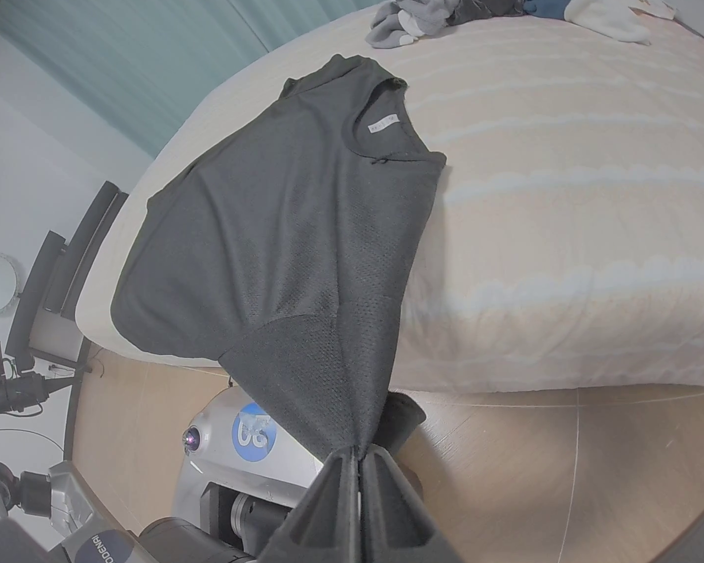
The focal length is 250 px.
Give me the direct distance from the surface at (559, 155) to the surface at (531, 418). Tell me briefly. Best guess: 467 millimeters.
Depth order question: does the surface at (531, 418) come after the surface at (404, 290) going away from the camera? yes
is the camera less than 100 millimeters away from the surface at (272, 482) no
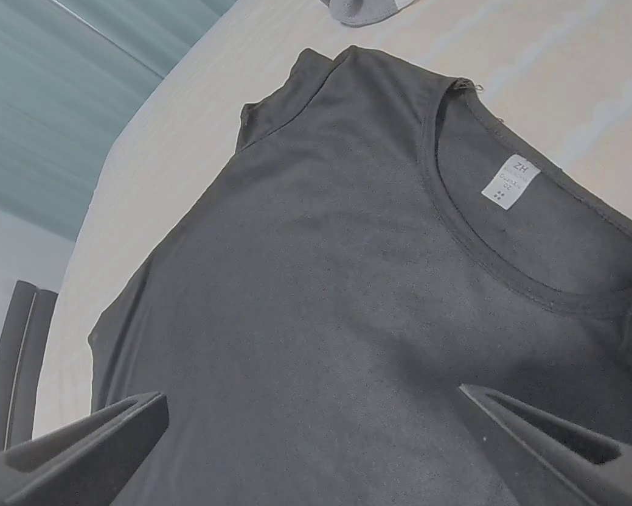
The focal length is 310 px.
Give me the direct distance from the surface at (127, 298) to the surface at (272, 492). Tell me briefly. Best guess: 344 millimeters.
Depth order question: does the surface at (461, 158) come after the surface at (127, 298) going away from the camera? no
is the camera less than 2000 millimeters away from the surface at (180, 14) yes
